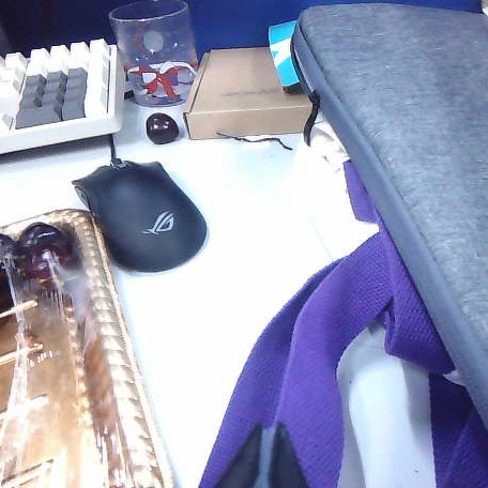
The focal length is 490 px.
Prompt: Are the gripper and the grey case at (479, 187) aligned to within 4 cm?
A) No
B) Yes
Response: A

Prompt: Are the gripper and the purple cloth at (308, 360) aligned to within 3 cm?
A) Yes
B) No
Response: B

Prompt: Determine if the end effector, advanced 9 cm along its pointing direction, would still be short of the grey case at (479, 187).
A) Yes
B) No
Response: A

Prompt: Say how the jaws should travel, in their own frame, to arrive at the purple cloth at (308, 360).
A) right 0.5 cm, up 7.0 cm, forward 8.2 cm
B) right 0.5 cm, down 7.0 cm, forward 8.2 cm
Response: B

